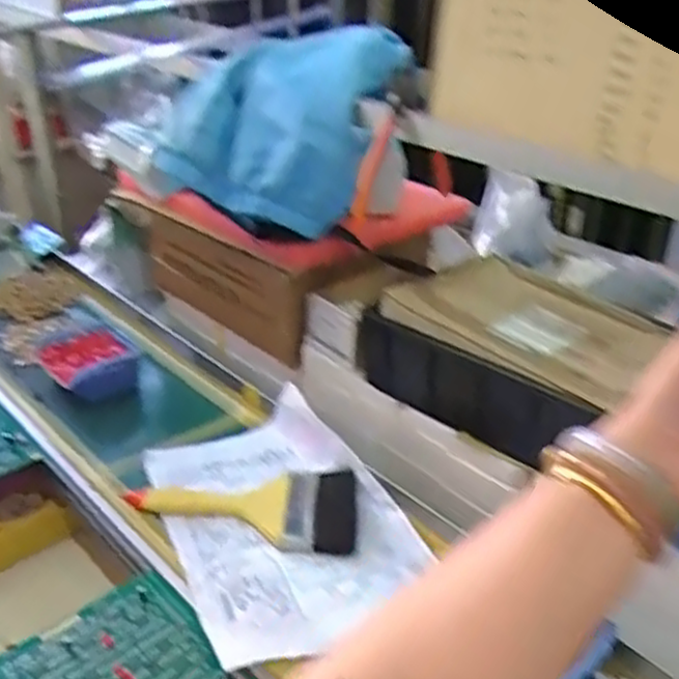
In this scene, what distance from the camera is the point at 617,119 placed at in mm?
524

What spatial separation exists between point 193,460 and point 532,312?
37.1cm

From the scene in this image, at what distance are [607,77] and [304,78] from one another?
12.37 inches

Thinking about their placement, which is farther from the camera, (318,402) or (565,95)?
(318,402)

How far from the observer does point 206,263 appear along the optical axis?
919 mm

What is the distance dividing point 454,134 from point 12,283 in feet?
2.306

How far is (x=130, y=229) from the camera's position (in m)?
1.072

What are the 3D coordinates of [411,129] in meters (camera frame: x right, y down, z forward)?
(0.060, -0.175, 0.649)

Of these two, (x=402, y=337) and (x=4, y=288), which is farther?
(x=4, y=288)

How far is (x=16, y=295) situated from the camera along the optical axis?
1081 millimetres

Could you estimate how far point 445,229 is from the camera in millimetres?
957

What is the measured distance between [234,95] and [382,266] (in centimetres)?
24.4

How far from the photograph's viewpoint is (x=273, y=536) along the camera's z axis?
708mm

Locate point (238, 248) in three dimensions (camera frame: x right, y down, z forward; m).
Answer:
(-0.113, -0.102, 0.872)

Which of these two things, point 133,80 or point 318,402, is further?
point 133,80

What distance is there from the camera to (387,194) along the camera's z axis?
860mm

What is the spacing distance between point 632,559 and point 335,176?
18.89 inches

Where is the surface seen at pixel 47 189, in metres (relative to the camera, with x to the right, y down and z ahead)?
(-0.601, -0.309, 1.603)

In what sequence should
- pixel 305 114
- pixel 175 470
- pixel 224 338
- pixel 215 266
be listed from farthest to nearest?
pixel 224 338 → pixel 215 266 → pixel 175 470 → pixel 305 114

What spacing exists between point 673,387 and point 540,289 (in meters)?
0.459

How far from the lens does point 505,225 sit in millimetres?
1027

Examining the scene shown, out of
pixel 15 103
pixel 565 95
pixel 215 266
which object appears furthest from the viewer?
pixel 15 103

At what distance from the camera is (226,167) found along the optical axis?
0.763m
